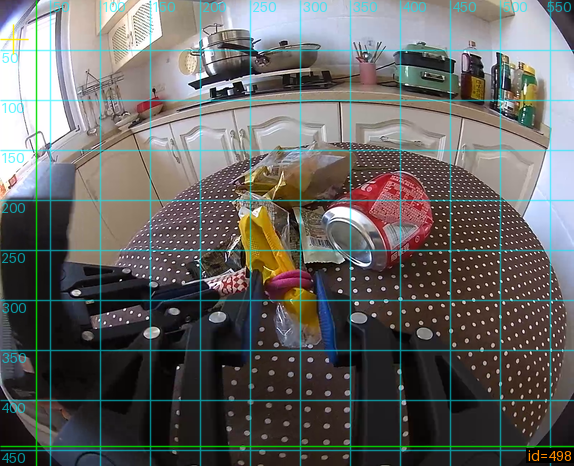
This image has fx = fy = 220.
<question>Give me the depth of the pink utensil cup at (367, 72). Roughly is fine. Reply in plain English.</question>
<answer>The depth of the pink utensil cup at (367, 72) is 79 centimetres.</answer>
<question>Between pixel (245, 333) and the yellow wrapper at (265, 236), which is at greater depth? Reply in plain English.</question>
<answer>Of the pair pixel (245, 333) and the yellow wrapper at (265, 236), the one farther out is the yellow wrapper at (265, 236).</answer>
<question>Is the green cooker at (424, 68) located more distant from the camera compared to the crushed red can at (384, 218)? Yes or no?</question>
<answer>yes</answer>
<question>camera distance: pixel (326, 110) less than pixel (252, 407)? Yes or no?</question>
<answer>no</answer>
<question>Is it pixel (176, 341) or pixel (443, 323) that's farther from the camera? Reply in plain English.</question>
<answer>In terms of distance to the camera, between pixel (176, 341) and pixel (443, 323) the larger belongs to pixel (443, 323).</answer>
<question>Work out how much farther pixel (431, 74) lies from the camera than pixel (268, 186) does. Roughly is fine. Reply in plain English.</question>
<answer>Measured from the camera, pixel (431, 74) sits behind pixel (268, 186) by 26 centimetres.</answer>
